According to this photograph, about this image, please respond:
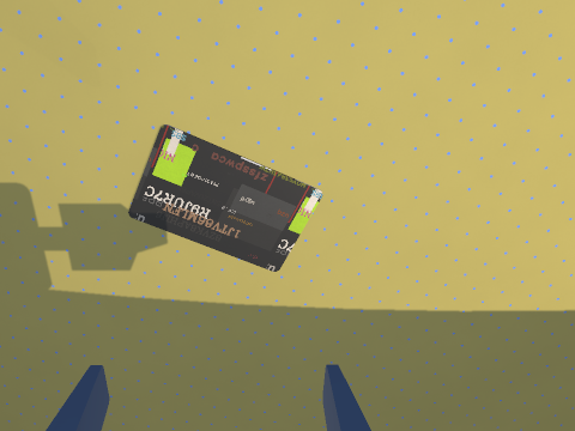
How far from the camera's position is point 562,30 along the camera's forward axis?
215 millimetres

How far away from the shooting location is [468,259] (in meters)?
0.27

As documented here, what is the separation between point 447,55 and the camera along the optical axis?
0.22 meters

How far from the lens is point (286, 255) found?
0.849 feet

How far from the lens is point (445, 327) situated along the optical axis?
291mm

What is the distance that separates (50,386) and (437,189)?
259 millimetres

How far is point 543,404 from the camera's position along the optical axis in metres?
0.33

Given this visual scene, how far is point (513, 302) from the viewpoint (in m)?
0.28

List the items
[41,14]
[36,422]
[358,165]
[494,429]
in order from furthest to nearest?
[494,429] > [36,422] > [358,165] > [41,14]

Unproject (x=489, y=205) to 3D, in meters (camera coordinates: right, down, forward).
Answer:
(0.103, -0.005, 0.253)

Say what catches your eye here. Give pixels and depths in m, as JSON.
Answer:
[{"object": "card", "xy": [222, 199], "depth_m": 0.240}]

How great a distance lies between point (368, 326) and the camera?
28.7 centimetres

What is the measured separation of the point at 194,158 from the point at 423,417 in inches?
9.14

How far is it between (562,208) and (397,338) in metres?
0.11

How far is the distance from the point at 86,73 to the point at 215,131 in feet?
0.20

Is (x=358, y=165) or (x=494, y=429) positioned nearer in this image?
(x=358, y=165)

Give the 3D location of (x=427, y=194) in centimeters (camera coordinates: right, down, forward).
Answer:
(7.0, -1.1, 24.8)

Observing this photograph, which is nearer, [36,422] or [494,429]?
[36,422]
